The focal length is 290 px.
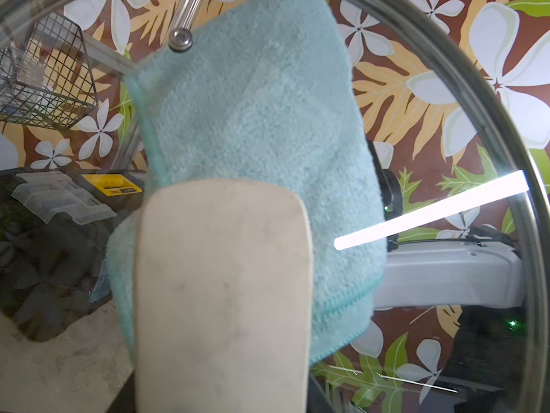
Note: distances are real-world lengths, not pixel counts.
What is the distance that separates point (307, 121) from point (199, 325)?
7.8 cm

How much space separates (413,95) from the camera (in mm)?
636

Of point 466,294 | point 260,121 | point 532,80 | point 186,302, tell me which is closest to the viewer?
point 186,302

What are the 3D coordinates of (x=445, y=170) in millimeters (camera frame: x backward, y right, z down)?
(-643, 330, -67)

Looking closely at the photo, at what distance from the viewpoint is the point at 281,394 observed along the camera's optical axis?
6.6 centimetres

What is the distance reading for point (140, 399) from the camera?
59 millimetres

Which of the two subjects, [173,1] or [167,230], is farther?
[173,1]

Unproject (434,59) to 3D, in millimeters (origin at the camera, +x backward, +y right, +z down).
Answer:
(-145, 70, -63)

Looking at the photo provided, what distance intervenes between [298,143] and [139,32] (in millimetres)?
662

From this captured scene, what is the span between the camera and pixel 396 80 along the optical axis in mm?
637

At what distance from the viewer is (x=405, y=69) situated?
632 mm

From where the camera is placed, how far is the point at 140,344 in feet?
0.191

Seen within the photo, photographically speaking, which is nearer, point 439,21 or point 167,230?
point 167,230

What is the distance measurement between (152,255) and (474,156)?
0.711 meters

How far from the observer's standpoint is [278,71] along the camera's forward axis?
0.112 m

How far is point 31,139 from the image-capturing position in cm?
46.7

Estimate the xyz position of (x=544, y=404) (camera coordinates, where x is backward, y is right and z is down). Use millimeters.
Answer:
(-146, 112, 79)

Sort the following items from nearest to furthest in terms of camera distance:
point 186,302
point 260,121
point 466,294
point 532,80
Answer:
1. point 186,302
2. point 260,121
3. point 466,294
4. point 532,80

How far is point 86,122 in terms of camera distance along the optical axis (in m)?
0.568

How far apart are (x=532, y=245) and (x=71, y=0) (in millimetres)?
243

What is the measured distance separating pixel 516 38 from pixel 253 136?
0.714 metres

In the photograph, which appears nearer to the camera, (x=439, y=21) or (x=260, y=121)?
(x=260, y=121)
